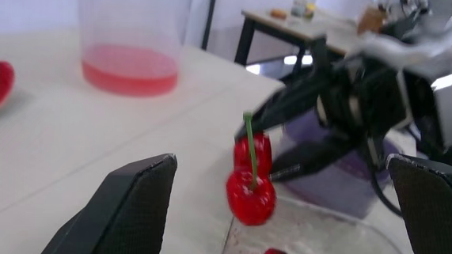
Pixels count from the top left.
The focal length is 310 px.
Q: Give me the width of the glossy cherry located at [250, 203], please. (Unit: inches)
A: 1.0
Q: how far between the stem located at [247, 116] and the glossy cherry located at [250, 203]
(Unit: inches)
A: 1.8
